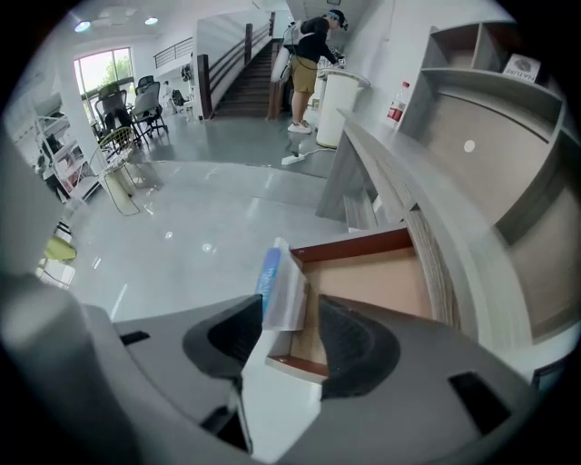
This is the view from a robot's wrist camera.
Operator: Seen from the camera, which is farther off, the open wooden drawer @ (363, 242) or point (361, 206)?
Robot: point (361, 206)
Operator: Give the depth of point (241, 163) relative to the camera.
Robot: 0.890 meters
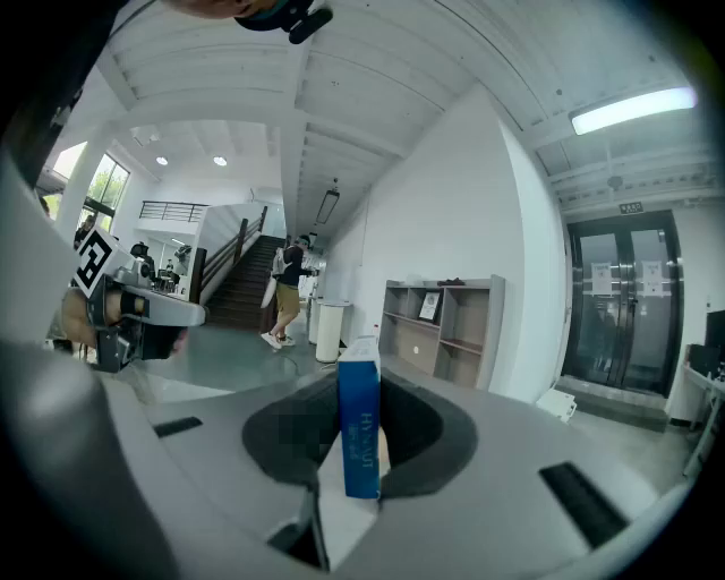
Operator: Seen from the camera, which is farther off, point (262, 338) or the box @ (358, 426)?
Robot: point (262, 338)
Operator: Give the depth of point (365, 306) relative to the camera.
Robot: 1.994 meters
